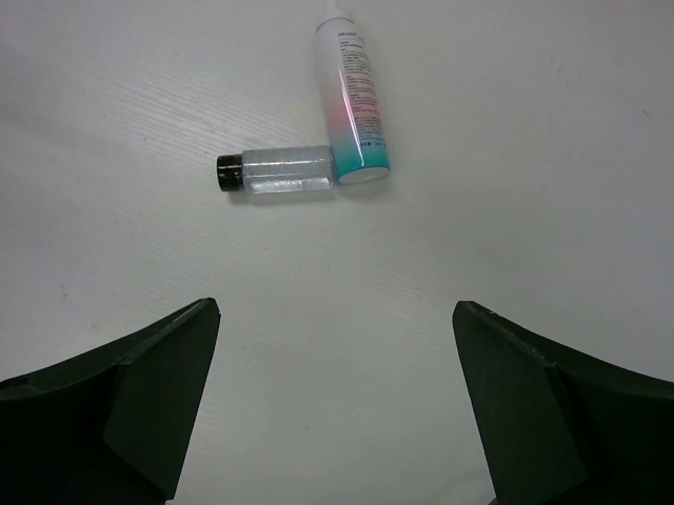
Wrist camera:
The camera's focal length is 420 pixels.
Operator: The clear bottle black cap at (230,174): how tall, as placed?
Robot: approximately 3.0 centimetres
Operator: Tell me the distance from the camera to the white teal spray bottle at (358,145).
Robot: approximately 31.3 centimetres
